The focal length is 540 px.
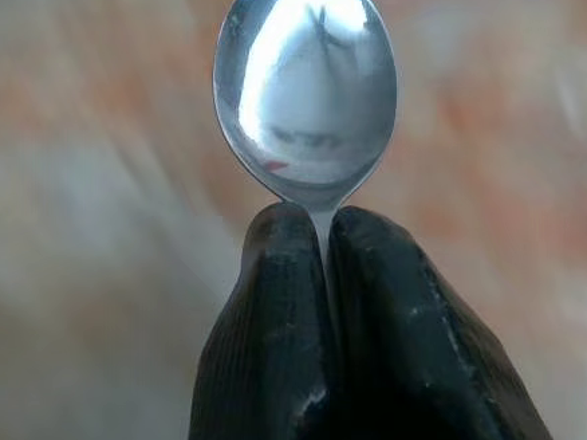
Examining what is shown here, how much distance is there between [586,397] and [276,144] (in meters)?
0.103

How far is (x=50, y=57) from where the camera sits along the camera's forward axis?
0.832ft

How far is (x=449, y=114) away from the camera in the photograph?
229 millimetres

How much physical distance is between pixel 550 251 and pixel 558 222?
0.59 inches

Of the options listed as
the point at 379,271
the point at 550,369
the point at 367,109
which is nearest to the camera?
the point at 379,271

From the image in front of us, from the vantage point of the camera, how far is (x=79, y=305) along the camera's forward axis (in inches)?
6.28

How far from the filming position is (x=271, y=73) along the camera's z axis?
0.389ft

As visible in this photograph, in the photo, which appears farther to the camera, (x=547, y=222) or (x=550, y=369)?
(x=547, y=222)

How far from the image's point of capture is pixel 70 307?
0.159 metres

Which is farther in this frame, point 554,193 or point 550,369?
point 554,193

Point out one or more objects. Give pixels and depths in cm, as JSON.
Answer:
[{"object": "spoon", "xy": [304, 85], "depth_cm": 11.9}]

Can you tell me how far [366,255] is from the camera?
0.075 metres

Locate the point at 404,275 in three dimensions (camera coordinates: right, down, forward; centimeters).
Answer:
(1.4, 0.7, 7.0)

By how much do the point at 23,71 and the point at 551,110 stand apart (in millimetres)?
240

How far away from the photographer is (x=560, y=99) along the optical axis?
0.240m

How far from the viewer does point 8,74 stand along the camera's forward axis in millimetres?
246

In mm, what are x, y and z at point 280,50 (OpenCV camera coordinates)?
(-3, -38, 119)

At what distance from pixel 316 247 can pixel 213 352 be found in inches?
0.89
